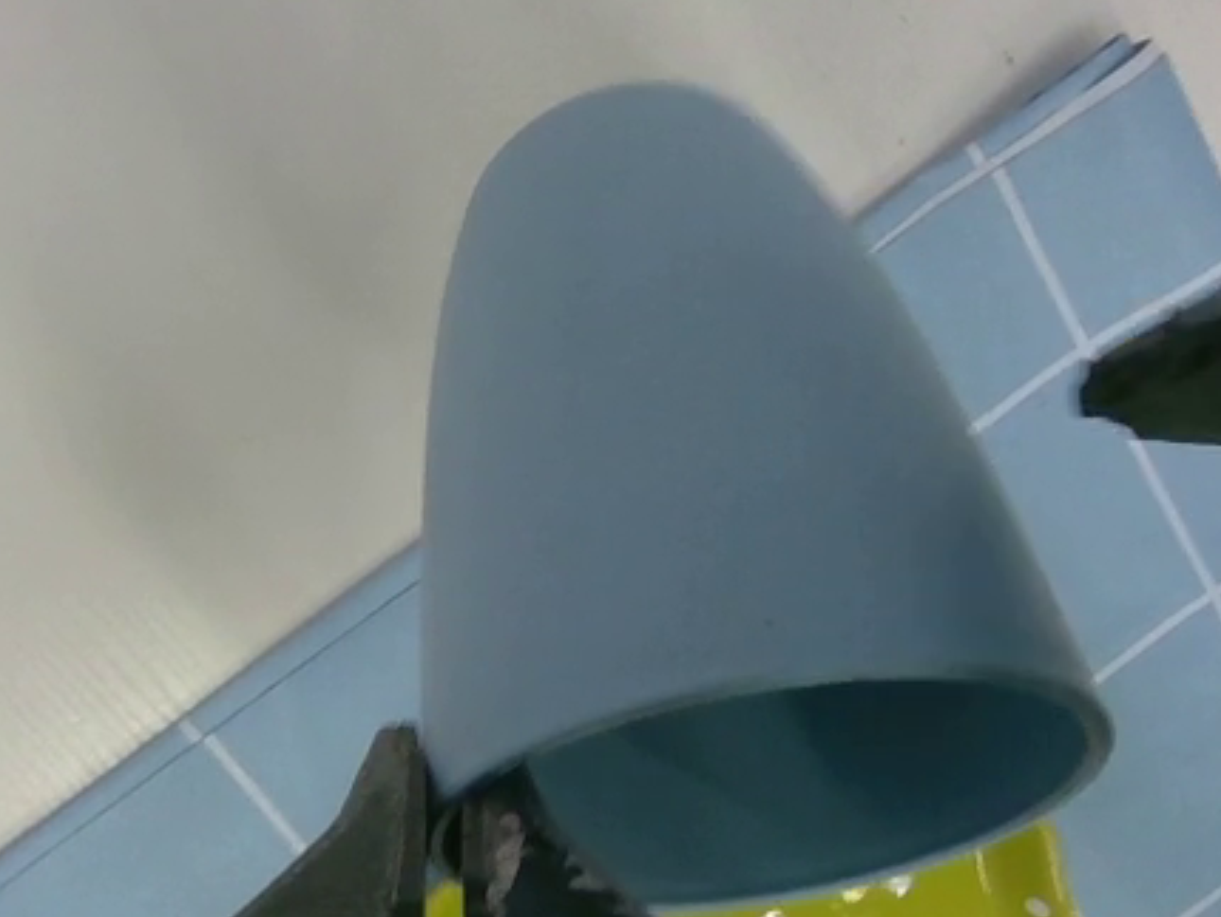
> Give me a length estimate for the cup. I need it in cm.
11.5 cm
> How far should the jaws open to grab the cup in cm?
7.0 cm
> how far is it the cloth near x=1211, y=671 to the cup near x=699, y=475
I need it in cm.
28.3 cm
